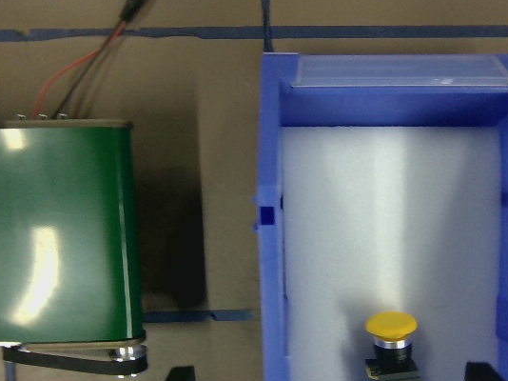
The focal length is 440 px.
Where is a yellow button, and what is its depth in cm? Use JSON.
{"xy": [391, 327], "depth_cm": 33.4}
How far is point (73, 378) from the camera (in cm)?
39.3
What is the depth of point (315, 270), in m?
0.353
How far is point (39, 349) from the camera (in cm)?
31.6
